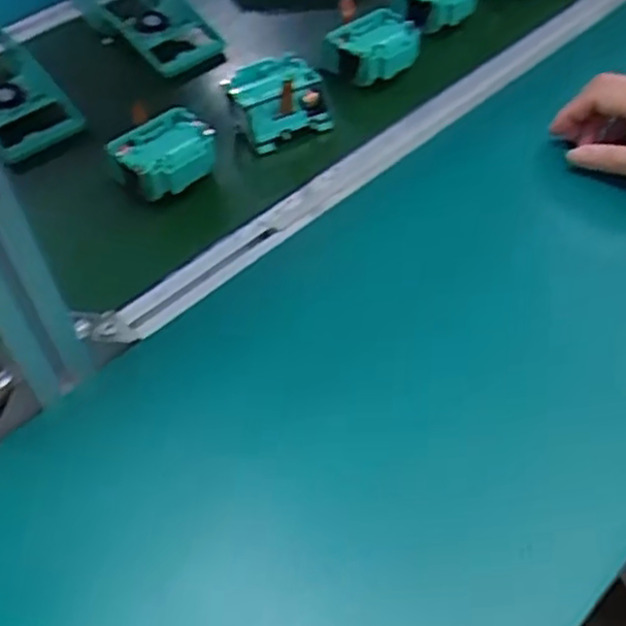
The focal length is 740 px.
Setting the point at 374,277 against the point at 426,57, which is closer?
the point at 374,277

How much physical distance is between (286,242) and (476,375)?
221 mm

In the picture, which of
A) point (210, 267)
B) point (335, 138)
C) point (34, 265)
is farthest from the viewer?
point (335, 138)

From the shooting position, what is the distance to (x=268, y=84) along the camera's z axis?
0.638 meters

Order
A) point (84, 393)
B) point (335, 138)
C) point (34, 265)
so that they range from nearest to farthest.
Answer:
point (34, 265)
point (84, 393)
point (335, 138)

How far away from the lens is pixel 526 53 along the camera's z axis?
678 mm

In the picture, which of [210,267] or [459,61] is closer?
[210,267]

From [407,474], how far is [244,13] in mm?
515

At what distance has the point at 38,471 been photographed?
1.601ft

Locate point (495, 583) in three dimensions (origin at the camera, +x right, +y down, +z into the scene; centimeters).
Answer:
(17.0, 25.2, 70.4)

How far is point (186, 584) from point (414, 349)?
27.9 cm

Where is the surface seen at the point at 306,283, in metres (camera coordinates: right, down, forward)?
(-0.005, -0.024, 0.588)

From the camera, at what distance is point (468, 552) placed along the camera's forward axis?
2.295 feet

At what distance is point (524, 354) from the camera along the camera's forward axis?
65.0cm

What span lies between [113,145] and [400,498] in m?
0.400

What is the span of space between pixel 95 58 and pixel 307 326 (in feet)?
1.235

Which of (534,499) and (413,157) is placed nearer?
(413,157)

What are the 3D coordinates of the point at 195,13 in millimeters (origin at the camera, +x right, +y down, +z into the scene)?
(-123, -314, 761)

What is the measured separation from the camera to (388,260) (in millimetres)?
598

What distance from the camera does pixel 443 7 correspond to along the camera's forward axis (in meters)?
0.701

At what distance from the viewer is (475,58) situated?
677 millimetres

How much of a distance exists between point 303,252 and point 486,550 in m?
0.345

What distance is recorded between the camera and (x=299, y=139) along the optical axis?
2.107 ft
